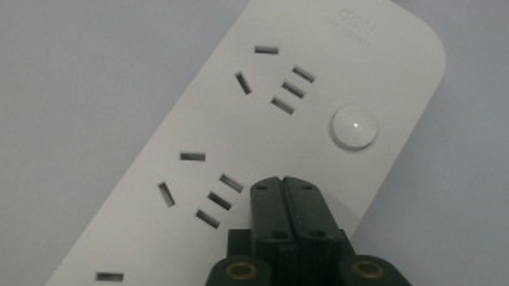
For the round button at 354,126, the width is 1.4 centimetres.
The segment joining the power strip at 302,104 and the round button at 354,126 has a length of 1.7 centimetres.
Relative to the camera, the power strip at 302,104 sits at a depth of 11.7 centimetres.
